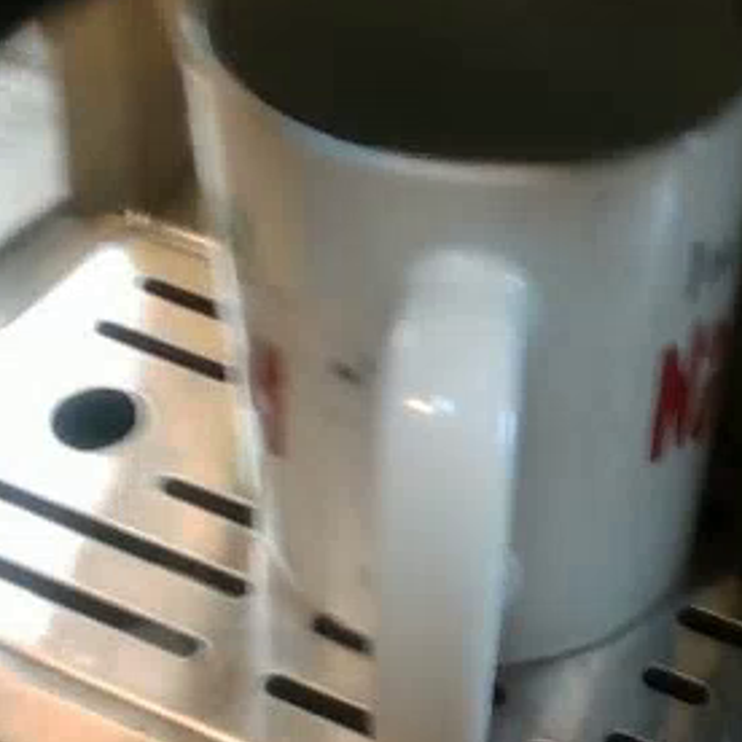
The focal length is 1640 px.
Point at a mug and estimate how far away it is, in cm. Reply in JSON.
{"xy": [533, 302], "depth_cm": 23.2}
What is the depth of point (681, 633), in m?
0.298
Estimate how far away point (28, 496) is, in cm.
31.0
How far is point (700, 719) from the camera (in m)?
0.284
